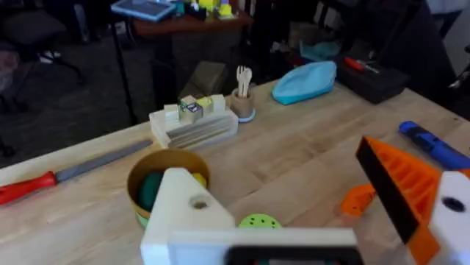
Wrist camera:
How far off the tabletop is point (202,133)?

2.5 cm

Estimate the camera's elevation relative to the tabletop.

45.9 cm

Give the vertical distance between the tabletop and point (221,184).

0.0 cm

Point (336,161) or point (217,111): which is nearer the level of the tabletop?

point (336,161)

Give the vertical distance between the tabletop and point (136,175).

8.1 cm

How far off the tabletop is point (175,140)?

3.5 cm

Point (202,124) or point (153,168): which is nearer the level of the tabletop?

point (202,124)

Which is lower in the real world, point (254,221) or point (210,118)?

point (254,221)

